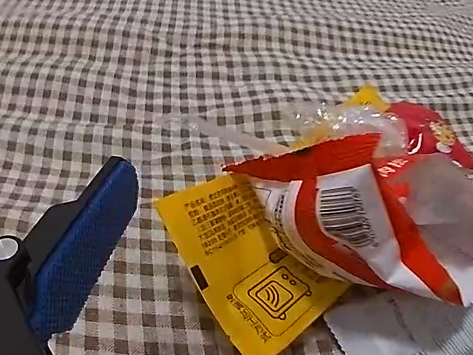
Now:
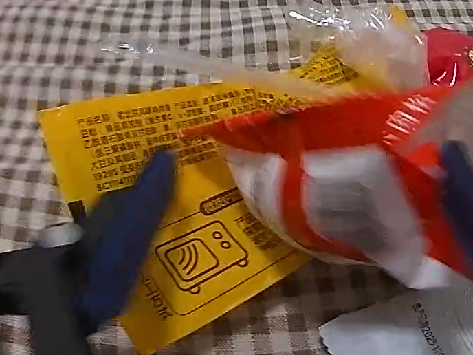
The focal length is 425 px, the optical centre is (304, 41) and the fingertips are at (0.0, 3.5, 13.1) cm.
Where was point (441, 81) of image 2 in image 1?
[409, 147]
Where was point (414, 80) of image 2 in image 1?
[388, 148]
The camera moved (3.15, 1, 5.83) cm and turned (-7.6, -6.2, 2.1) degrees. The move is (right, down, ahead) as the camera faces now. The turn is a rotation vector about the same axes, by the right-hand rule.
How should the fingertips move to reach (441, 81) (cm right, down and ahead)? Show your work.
In image 1: (409, 147)
Lens distortion: too large to triangulate
Depth ≈ 20.7 cm
Right of the camera ≈ 7.0 cm
Down from the camera ≈ 2.0 cm
Offset = (right, down, depth) - fingertips = (7.0, 2.0, 20.7) - (0.0, 3.5, 13.1) = (7.0, -1.5, 7.6) cm
Between the fingers? no
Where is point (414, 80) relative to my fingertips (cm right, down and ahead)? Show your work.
In image 1: (388, 148)
Lens distortion: too large to triangulate
Depth ≈ 18.4 cm
Right of the camera = (x - centre x) · depth / focal length = (414 - 304) · 18.4 / 425 = 4.8 cm
Down from the camera = (y - centre y) · depth / focal length = (80 - 41) · 18.4 / 425 = 1.7 cm
Offset = (right, down, depth) - fingertips = (4.8, 1.7, 18.4) - (0.0, 3.5, 13.1) = (4.8, -1.8, 5.3) cm
Between the fingers? no
